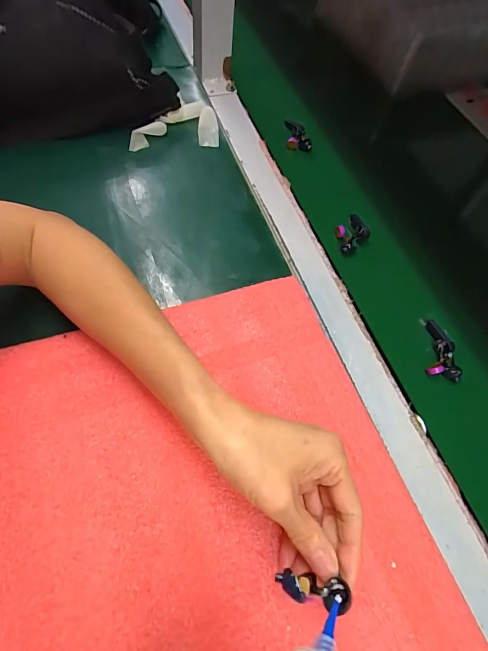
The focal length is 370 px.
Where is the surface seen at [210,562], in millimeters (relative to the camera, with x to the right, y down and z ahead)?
(-20, 146, 228)

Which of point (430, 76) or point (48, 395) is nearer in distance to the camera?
point (48, 395)

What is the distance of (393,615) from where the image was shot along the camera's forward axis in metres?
0.222

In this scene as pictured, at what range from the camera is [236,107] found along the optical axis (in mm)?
491

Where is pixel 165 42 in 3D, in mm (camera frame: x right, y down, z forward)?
(-118, -427, 559)

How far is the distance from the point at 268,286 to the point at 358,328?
0.088 m

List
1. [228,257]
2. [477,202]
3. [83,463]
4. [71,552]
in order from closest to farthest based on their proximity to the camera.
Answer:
[71,552], [83,463], [228,257], [477,202]

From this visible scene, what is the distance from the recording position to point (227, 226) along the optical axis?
0.378 meters

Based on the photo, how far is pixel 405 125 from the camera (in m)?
0.557

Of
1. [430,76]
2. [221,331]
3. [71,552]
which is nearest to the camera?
[71,552]

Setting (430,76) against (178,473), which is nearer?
(178,473)

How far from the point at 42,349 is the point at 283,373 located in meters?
0.189

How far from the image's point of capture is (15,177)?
0.425 meters

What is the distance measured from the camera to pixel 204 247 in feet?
1.204

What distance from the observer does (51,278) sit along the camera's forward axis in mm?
265

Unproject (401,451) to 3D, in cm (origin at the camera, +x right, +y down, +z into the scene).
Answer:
(11.9, 9.5, 27.9)

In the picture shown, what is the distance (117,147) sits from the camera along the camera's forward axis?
42.3 cm

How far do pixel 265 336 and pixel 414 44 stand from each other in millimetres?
440

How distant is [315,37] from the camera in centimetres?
65.4

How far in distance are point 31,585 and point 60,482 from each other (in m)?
0.055

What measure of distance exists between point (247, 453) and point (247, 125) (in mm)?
420

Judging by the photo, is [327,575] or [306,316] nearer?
[327,575]

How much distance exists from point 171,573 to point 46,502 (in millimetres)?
91
